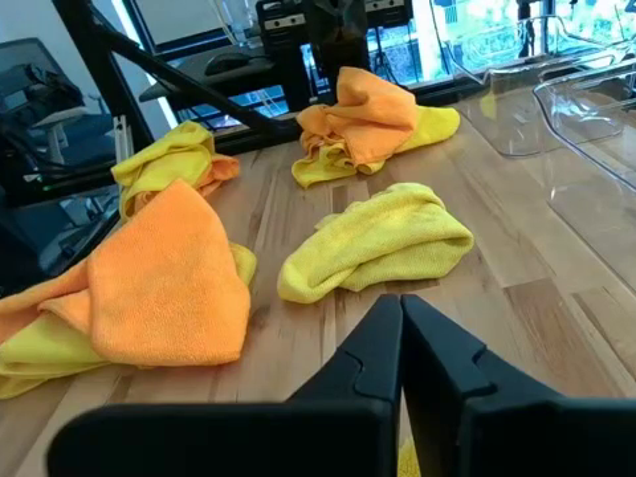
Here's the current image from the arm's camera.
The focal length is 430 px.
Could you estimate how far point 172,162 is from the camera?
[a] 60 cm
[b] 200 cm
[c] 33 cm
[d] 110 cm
a
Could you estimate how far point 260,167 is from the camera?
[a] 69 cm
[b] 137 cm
a
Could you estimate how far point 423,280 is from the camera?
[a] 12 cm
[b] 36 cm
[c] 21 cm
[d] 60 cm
b
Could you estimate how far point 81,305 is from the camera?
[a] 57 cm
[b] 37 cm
b
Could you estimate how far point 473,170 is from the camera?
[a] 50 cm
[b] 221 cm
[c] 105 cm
a
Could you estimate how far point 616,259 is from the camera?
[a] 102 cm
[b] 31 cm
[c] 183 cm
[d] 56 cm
b
